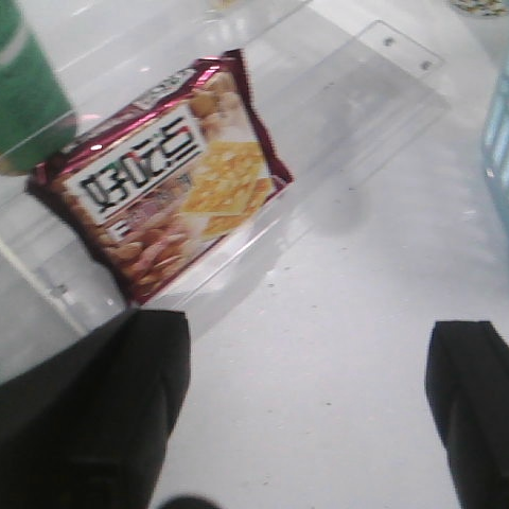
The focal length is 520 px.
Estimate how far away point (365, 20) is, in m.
0.525
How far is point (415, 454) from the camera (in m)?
0.324
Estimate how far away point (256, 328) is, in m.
0.369
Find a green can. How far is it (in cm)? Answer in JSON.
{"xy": [25, 121], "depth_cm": 28.9}
